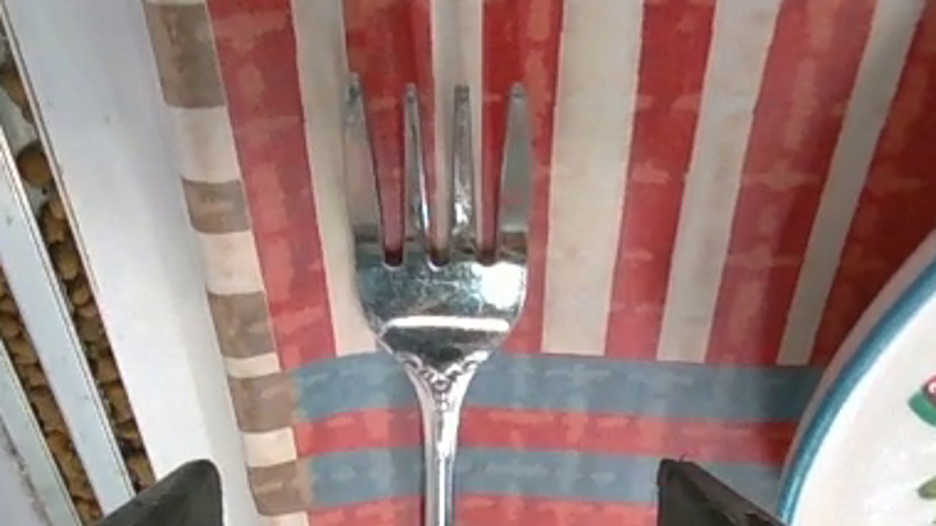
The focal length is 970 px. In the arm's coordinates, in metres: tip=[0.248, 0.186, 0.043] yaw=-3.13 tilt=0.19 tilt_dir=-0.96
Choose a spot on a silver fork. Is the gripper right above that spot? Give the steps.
Silver fork: at (440, 302)
Going straight down, the gripper lands at: (451, 391)
Error right in the image ≈ -0.002 m
Error up in the image ≈ 0.020 m
Image right, in the arm's axes = (cos(yaw), sin(yaw)) = (cos(-3.13), sin(-3.13)) = (-1.000, -0.012)
Image up, in the arm's axes = (-sin(yaw), cos(yaw)) = (0.012, -1.000)
Move = error right × image right + error up × image up = -0.002 × (-1.000, -0.012) + 0.020 × (0.012, -1.000) = (0.002, -0.020) m
Target = tip + move = (0.248, 0.186) + (0.002, -0.020) = (0.250, 0.166) m
Distance to move = √(0.002² + (-0.020)²) = 0.02010 m
Lined up (within 0.02 m)? 0.02010 ≥ 0.02, so no
